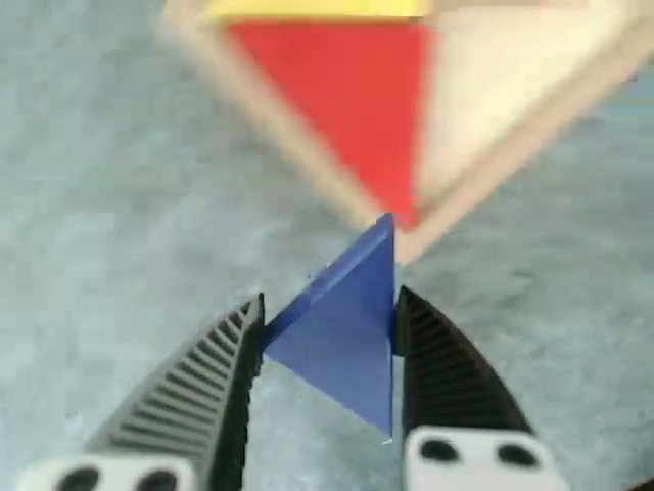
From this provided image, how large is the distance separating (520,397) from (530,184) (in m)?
0.10

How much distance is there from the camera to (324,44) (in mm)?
141

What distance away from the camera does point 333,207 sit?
168 mm

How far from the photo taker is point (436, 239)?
171mm

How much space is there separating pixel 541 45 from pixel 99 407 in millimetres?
228

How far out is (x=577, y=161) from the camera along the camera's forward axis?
0.16 meters

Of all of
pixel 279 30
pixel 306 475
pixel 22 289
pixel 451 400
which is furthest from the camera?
pixel 306 475

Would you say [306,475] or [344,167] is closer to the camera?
[344,167]

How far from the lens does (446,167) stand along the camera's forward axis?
0.527 feet

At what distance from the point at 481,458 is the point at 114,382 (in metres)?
0.18

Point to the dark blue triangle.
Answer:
[341, 328]

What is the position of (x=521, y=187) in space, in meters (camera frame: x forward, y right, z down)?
(0.162, 0.071, -0.018)

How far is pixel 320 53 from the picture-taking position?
14.2cm

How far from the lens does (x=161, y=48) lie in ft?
0.49

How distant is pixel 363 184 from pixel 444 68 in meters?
0.04

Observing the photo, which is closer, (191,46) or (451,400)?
(451,400)

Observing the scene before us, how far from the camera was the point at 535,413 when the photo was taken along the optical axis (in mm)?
210

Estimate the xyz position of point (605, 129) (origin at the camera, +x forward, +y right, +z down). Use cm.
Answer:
(15.3, 9.4, -3.6)
